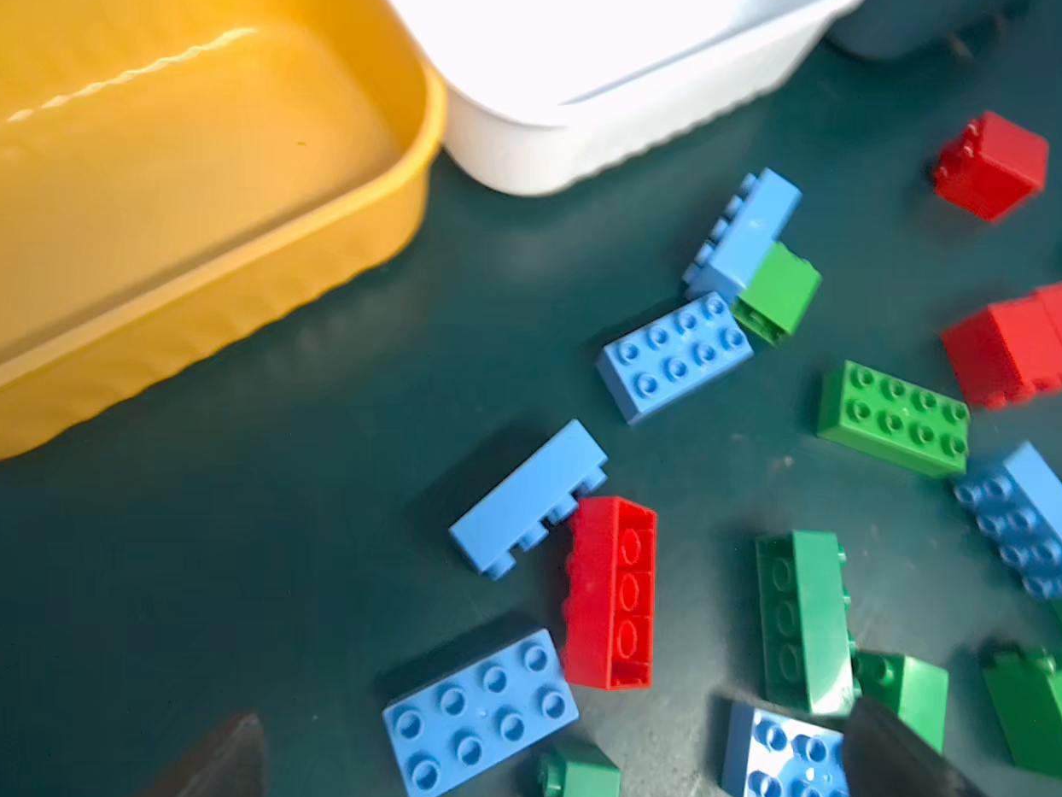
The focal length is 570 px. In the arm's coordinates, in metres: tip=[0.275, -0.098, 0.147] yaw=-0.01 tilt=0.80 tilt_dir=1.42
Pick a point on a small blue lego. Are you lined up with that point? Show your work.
Small blue lego: pixel (493, 709)
Spot straight below the gripper: (498, 655)
Gap right in the image ≈ -0.002 m
Gap up in the image ≈ -0.017 m
Image right, in the arm's axes = (cos(yaw), sin(yaw)) = (cos(-0.01), sin(-0.01)) = (1.000, -0.010)
Image up, in the arm's axes = (-sin(yaw), cos(yaw)) = (0.010, 1.000)
Move = gap right × image right + gap up × image up = -0.002 × (1.000, -0.010) + (-0.017) × (0.010, 1.000) = (-0.002, -0.017) m
Target = tip + move = (0.275, -0.098) + (-0.002, -0.017) = (0.273, -0.115) m
Length of the move = √((-0.002)² + (-0.017)²) = 0.017 m
Lined up (within 0.02 m)? 0.017 < 0.02, so yes
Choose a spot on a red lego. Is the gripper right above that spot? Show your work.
Red lego: pixel (612, 559)
Spot straight below the gripper: (498, 655)
Gap right in the image ≈ 0.041 m
Gap up in the image ≈ 0.030 m
Image right, in the arm's axes = (cos(yaw), sin(yaw)) = (cos(-0.01), sin(-0.01)) = (1.000, -0.010)
Image up, in the arm's axes = (-sin(yaw), cos(yaw)) = (0.010, 1.000)
Move = gap right × image right + gap up × image up = 0.041 × (1.000, -0.010) + 0.030 × (0.010, 1.000) = (0.041, 0.030) m
Target = tip + move = (0.275, -0.098) + (0.041, 0.030) = (0.316, -0.068) m
Length of the move = √(0.041² + 0.030²) = 0.051 m
Lined up (within 0.02 m)? 0.051 ≥ 0.02, so no
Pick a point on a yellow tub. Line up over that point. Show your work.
Yellow tub: pixel (95, 111)
Spot straight below the gripper: (498, 655)
Gap right in the image ≈ -0.186 m
Gap up in the image ≈ 0.214 m
Image right, in the arm's axes = (cos(yaw), sin(yaw)) = (cos(-0.01), sin(-0.01)) = (1.000, -0.010)
Image up, in the arm's axes = (-sin(yaw), cos(yaw)) = (0.010, 1.000)
Move = gap right × image right + gap up × image up = -0.186 × (1.000, -0.010) + 0.214 × (0.010, 1.000) = (-0.184, 0.216) m
Target = tip + move = (0.275, -0.098) + (-0.184, 0.216) = (0.091, 0.118) m
Length of the move = √((-0.184)² + 0.216²) = 0.284 m
Lined up before moving (within 0.02 m)? 0.284 ≥ 0.02, so no
